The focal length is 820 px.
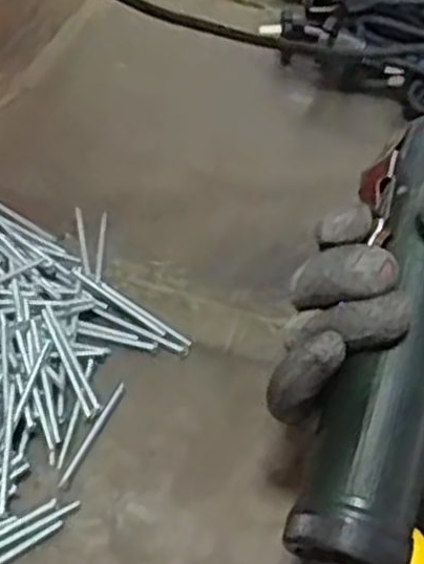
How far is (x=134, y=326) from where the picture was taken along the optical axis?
0.426 meters

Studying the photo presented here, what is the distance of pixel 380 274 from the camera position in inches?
11.52

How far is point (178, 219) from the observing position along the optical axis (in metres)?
0.484

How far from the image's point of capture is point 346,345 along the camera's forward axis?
295 mm

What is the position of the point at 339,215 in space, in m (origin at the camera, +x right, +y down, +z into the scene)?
(0.047, -0.024, 0.312)

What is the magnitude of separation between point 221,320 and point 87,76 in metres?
0.260

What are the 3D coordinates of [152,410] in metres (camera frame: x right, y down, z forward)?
(-0.029, 0.063, 0.394)

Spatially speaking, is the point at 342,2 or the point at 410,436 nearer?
the point at 410,436

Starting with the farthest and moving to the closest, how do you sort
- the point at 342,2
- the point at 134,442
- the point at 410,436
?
the point at 342,2 > the point at 134,442 > the point at 410,436

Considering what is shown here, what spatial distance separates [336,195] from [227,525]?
223 mm

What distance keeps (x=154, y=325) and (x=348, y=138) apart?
23.3 centimetres

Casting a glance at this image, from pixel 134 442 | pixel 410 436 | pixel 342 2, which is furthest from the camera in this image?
pixel 342 2

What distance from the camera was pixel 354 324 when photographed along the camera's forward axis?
29.3 cm

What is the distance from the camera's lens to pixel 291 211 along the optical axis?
1.641ft

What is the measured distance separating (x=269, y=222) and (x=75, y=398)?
17.1 centimetres

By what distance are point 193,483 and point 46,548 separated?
0.072m

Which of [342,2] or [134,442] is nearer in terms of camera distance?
[134,442]

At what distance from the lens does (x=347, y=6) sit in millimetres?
583

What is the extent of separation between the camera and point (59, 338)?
0.402 m

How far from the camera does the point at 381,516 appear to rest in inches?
10.59

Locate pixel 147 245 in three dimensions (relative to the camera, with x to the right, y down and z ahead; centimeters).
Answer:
(-3.7, -2.0, 47.1)

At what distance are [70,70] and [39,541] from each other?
0.374m
